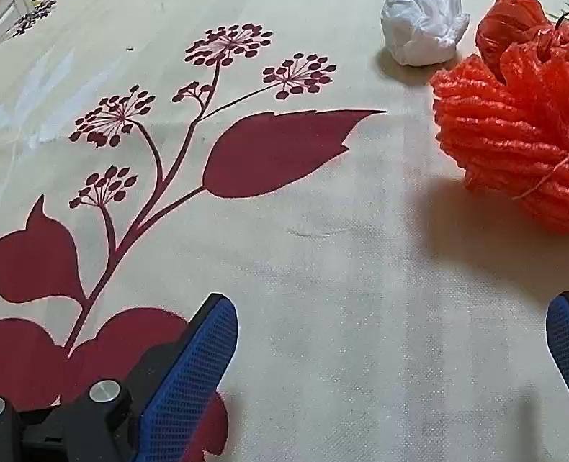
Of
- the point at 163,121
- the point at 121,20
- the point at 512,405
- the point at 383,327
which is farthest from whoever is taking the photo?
the point at 121,20

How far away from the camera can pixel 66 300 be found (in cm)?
16.7

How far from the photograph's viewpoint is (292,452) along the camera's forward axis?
12.1 centimetres

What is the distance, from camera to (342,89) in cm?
21.3

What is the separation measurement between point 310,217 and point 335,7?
0.582ft

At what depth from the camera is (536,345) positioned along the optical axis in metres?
0.122

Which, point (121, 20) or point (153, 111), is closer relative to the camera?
point (153, 111)

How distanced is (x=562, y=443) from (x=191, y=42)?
0.952ft

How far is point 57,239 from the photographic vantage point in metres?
0.188

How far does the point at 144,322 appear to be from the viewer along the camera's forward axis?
15.6cm

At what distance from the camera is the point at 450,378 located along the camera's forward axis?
0.406 feet

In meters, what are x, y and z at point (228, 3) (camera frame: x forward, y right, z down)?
(0.303, -0.049, -0.167)

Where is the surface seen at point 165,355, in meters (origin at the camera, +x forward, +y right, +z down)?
(0.096, -0.028, 0.028)

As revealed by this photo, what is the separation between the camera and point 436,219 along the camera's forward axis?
15.8cm

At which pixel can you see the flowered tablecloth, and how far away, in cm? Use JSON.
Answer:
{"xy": [319, 236], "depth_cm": 16.4}

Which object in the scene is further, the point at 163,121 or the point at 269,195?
the point at 163,121

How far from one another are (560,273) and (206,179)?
0.147m

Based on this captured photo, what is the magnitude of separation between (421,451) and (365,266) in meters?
0.066

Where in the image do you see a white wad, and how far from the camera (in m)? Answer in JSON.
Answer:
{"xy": [418, 24], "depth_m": 0.191}
